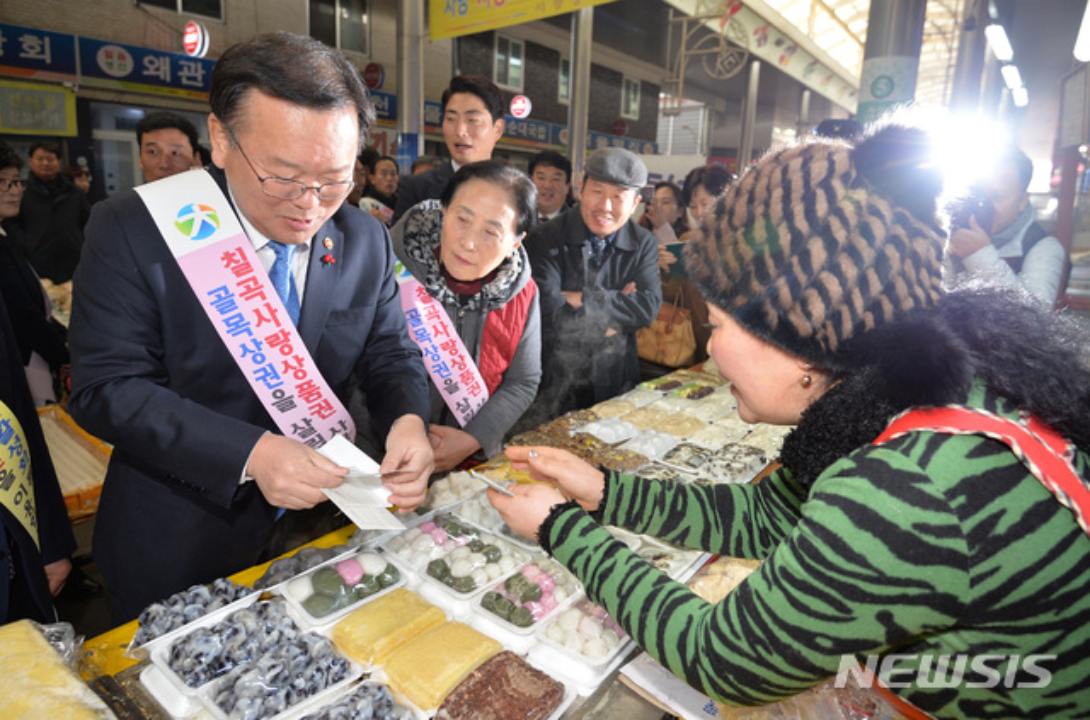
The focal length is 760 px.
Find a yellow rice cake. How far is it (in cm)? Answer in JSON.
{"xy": [438, 662], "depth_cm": 92.5}
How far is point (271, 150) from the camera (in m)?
0.980
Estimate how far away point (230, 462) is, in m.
0.990
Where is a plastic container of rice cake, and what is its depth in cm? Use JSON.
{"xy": [343, 586], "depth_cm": 104.4}
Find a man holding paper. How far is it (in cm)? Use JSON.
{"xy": [239, 329], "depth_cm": 110.6}
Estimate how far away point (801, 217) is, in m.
0.733
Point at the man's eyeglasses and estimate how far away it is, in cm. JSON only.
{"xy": [295, 186], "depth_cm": 101.2}
